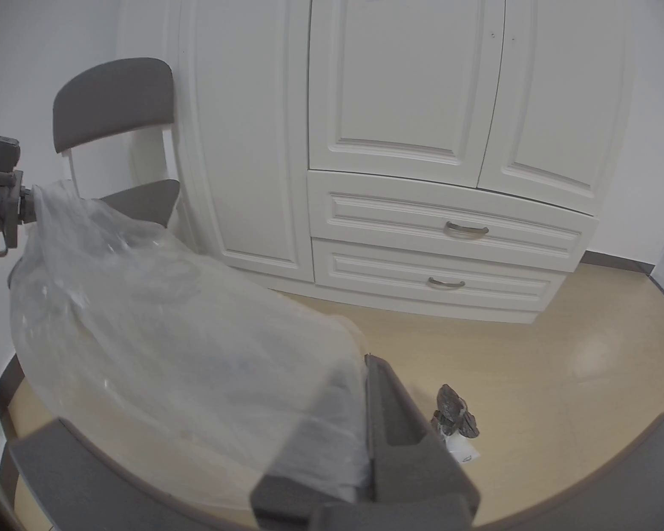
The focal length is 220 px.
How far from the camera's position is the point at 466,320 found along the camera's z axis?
26.26 inches

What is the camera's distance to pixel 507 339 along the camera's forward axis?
58.3cm

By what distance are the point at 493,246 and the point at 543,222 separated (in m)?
0.15

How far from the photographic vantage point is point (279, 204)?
584mm

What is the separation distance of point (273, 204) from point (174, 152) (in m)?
0.37

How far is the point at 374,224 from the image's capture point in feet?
1.76

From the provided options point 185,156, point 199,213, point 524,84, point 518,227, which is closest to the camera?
point 524,84

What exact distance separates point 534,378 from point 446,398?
408mm

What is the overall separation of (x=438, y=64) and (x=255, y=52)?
0.40 m

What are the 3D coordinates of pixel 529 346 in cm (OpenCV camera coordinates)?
(64.6, 29.0, 54.6)

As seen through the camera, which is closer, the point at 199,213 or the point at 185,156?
the point at 185,156

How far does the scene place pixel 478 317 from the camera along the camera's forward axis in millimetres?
648

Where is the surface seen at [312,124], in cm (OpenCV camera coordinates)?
(-5.0, -31.1, 43.7)

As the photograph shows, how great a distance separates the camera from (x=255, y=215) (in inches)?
24.72

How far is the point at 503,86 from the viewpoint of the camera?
274mm

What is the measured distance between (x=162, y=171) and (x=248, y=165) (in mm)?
378

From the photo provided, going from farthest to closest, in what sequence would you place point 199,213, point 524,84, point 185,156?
point 199,213 → point 185,156 → point 524,84

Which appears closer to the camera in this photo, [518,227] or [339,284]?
[518,227]

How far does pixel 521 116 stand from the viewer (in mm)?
295

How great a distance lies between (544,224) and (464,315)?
38.4 centimetres

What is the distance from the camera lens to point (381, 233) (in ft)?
1.78

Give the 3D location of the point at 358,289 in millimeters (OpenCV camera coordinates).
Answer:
(83, 77, 695)
